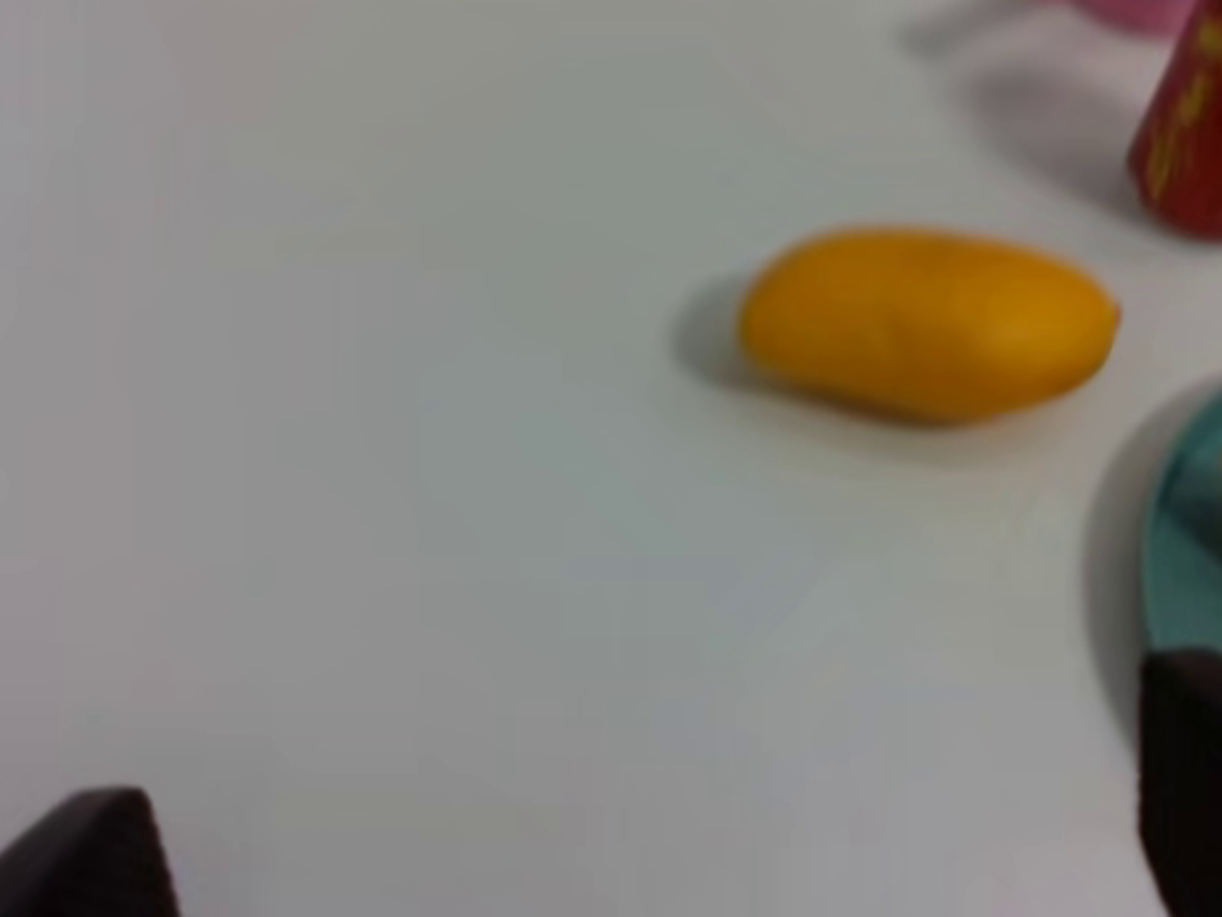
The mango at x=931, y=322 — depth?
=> 0.434 metres.
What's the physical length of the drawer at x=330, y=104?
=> Not found.
